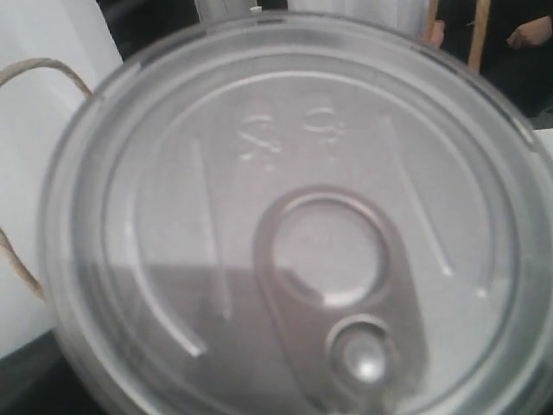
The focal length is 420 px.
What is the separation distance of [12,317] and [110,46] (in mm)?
424

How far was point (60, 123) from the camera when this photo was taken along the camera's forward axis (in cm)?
60.4

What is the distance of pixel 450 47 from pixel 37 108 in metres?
1.267

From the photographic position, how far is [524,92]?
3.933ft

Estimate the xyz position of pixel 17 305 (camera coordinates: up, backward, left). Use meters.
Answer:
(-0.145, -0.530, 0.317)

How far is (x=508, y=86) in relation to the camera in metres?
1.226

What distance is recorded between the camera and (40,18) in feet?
1.861

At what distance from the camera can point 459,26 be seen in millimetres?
1383

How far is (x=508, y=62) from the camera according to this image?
1.231 m

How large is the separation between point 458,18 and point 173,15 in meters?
1.134

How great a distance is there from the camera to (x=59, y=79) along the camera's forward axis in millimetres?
602

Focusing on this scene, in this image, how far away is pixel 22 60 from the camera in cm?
54.4

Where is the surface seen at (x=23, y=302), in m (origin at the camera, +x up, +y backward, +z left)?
(-0.142, -0.538, 0.315)

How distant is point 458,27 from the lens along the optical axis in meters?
1.385

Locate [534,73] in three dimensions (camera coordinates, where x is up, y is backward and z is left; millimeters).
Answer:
(313, -1170, -705)
